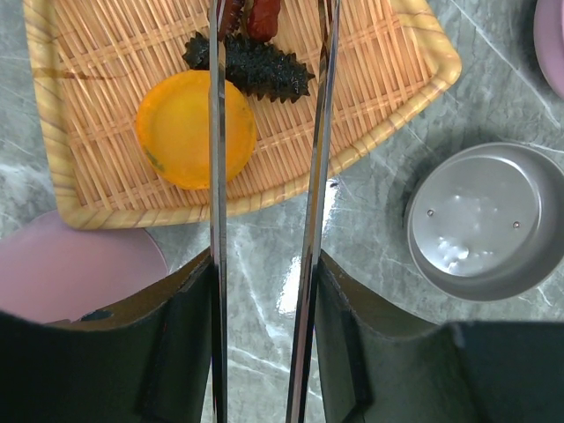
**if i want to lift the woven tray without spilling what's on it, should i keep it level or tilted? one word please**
level

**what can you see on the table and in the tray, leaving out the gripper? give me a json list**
["woven tray", "orange-yellow round object", "dark bumpy object", "reddish-brown objects", "pink container", "pink container", "grey bowl"]

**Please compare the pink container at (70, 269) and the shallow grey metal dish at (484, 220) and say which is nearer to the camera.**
The pink container.

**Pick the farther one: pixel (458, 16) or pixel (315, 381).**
Pixel (315, 381).

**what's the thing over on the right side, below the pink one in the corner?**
a round grey bowl

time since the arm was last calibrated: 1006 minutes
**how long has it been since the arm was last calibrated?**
it's been 1006 minutes since the arm was last calibrated.

